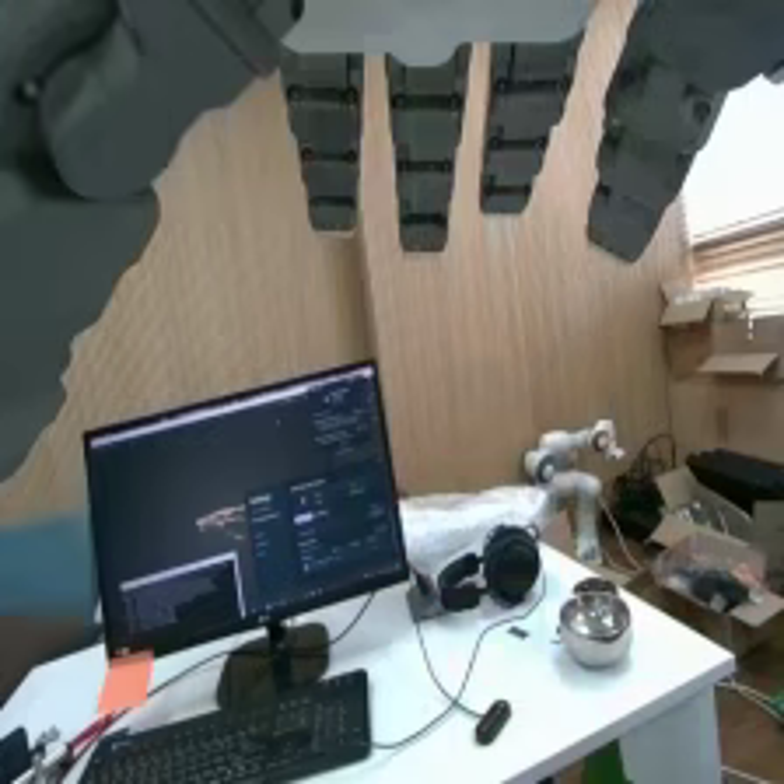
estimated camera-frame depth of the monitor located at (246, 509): 874 millimeters
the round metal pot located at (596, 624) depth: 747 millimeters
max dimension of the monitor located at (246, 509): 531 millimeters
